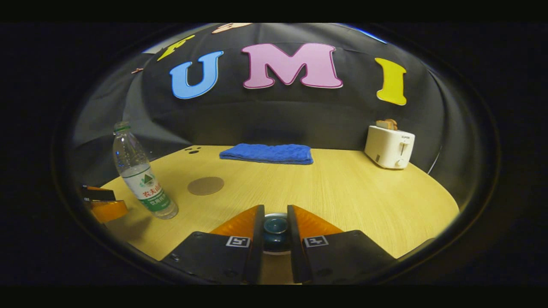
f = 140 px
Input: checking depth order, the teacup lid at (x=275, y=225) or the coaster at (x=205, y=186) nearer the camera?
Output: the teacup lid
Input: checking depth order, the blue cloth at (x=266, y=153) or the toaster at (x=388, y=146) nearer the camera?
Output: the toaster
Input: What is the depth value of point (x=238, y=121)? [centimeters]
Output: around 60.0cm
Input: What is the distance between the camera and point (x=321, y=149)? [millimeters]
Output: around 616mm
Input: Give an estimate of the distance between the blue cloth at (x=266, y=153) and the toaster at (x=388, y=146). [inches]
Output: around 18.4in
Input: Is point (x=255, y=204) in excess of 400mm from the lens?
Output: no
